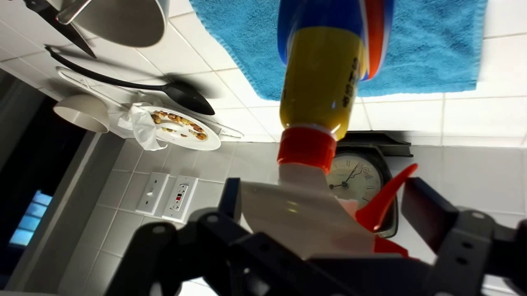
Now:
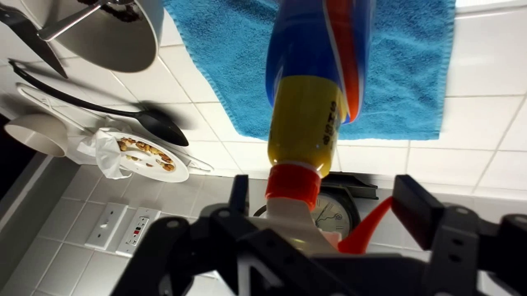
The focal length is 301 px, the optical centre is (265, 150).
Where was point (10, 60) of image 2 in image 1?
[45, 45]
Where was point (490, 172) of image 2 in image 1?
out of view
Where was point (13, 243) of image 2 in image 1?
[78, 211]
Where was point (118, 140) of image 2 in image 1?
[152, 114]
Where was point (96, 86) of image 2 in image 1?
[123, 63]
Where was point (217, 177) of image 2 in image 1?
[248, 143]
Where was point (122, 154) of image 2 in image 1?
[158, 126]
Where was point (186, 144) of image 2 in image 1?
[212, 112]
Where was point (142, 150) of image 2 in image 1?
[175, 122]
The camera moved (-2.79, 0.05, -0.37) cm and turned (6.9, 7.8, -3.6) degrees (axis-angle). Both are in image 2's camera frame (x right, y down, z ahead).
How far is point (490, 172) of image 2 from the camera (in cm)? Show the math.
Same point in image 1: out of view, so can't triangulate
Estimated depth ≈ 47.7 cm
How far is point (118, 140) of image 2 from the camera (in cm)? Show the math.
Same point in image 1: (152, 114)
Lens distortion: small
With the camera's turn undone = (152, 114) rotated by (-6.9, -7.8, 3.6) degrees = (105, 141)
Parallax in x = 105 - 118 = -13 px
Pixels from centre = 105 - 265 = -160 px
Depth = (focal length × move right - pixels from centre × move ahead) / parallax = (301 × (-2.79) - (-160) × (-0.37)) / (-13) = (-839.79 - 59.2) / (-13) = -898.99 / (-13) = 69.2 cm
